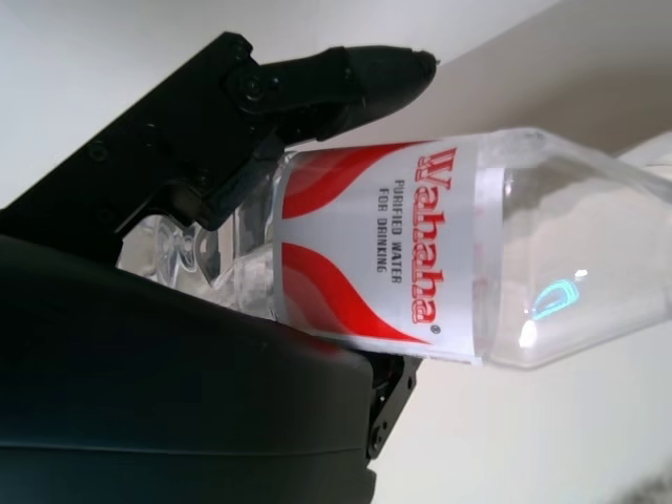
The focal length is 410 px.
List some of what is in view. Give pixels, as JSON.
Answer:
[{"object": "red-and-white label", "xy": [378, 253]}]

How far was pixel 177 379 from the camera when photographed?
0.187ft
